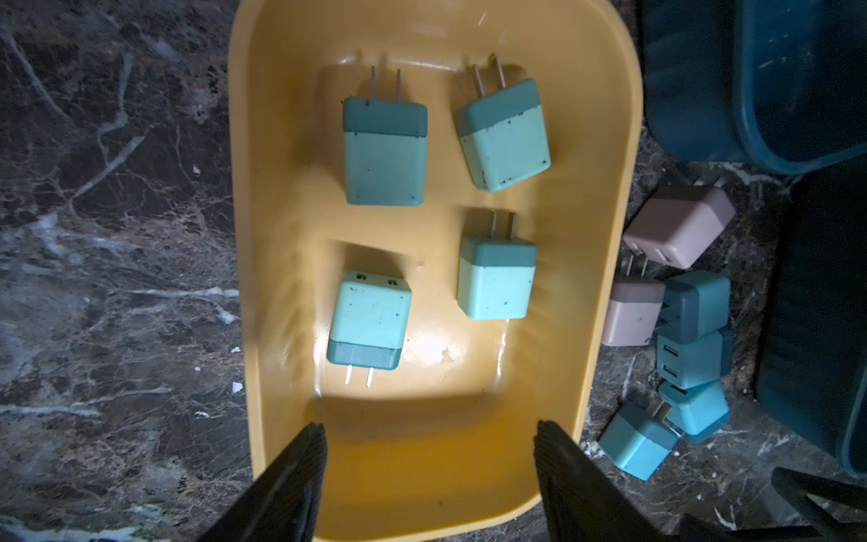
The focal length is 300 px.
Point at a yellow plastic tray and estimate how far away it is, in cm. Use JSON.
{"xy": [431, 471], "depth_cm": 18.9}
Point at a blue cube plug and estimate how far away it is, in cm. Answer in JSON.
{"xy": [700, 407], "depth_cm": 24.5}
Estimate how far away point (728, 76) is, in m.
0.148
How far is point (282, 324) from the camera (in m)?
0.150
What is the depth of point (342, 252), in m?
0.179
